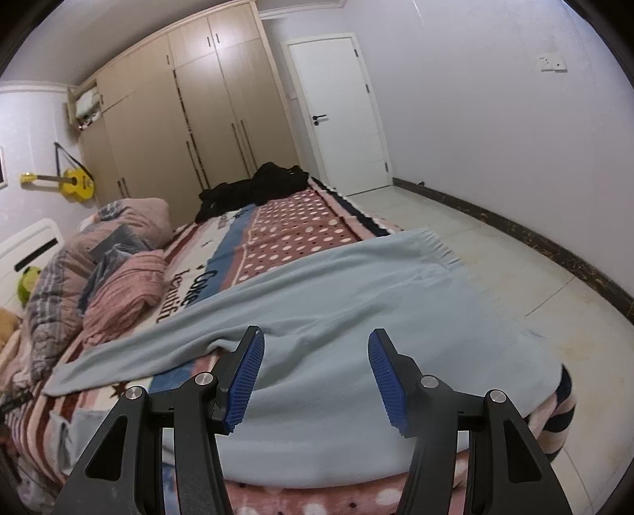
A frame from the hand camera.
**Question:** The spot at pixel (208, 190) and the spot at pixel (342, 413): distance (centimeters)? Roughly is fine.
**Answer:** Looks like 138 centimeters.

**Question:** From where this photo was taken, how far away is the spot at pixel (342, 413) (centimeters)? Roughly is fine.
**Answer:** Maybe 17 centimeters.

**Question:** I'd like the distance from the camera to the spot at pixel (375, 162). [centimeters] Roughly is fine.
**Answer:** It's about 275 centimeters away.

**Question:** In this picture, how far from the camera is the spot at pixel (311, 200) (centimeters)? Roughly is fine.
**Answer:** Roughly 88 centimeters.

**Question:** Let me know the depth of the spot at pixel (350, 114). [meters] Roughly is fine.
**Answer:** It's roughly 2.47 meters from the lens.

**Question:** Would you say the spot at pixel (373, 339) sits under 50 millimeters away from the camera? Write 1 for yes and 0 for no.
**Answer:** 0

